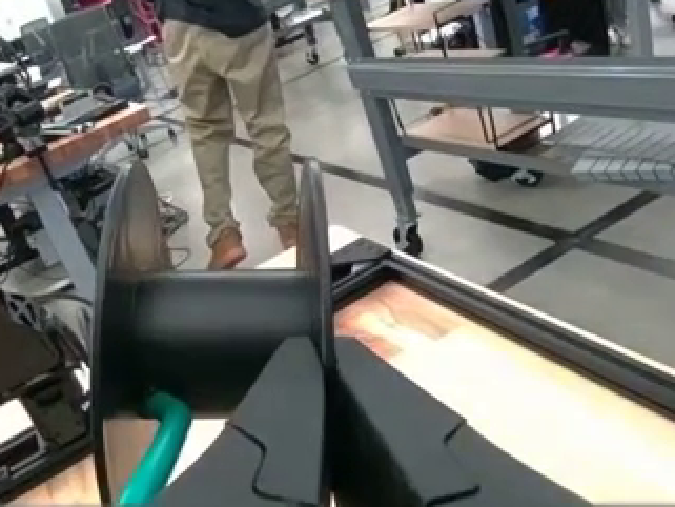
Q: Can you tell if the surface at (310,468) is closer to the camera than the table at (55,156)? (Y/N)
A: Y.
Q: what depth is the surface at (583,297) at
Reply in plain English.
A: I'd estimate 199cm.
Q: How far away does the surface at (402,276) sit from the point where this was shot? Reply in plain English.
A: 73cm.
Q: What's the camera-distance offset of the surface at (442,156) beyond the surface at (291,413)? Reply in plain English.
A: 312cm behind.
Q: Estimate how far from the lens the surface at (369,38) is. Reply in plain English.
A: I'd say 213cm.
